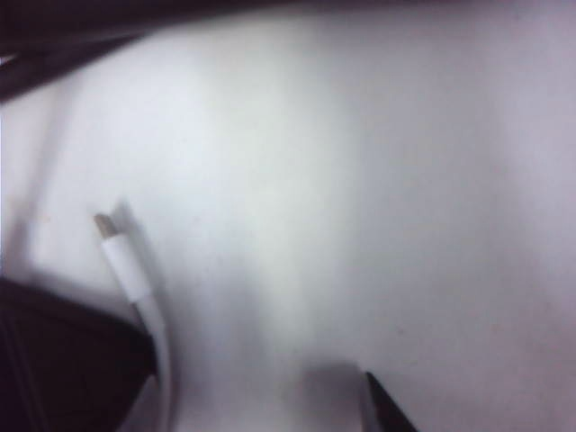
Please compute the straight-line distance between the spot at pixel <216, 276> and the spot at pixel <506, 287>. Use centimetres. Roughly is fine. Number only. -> 7
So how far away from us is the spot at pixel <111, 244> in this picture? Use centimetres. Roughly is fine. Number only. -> 11
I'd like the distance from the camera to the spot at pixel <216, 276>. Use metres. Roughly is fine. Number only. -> 0.11
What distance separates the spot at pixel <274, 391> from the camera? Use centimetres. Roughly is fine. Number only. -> 11
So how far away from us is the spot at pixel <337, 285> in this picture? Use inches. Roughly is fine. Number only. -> 4
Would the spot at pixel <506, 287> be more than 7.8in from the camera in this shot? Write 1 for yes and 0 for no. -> 0
